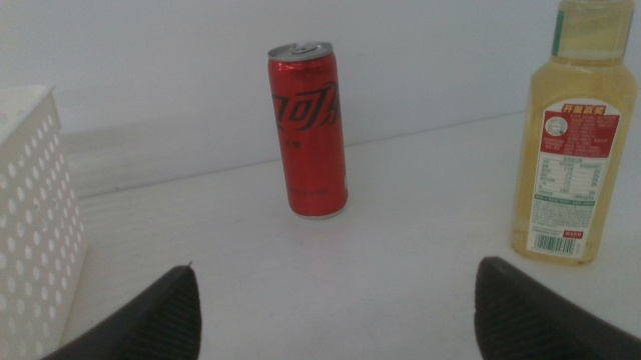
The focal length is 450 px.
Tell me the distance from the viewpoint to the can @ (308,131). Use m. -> roughly 0.363 metres
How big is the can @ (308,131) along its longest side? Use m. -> roughly 0.149 metres
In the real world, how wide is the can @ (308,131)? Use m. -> roughly 0.052 metres
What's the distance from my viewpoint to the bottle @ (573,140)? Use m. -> roughly 0.287 metres
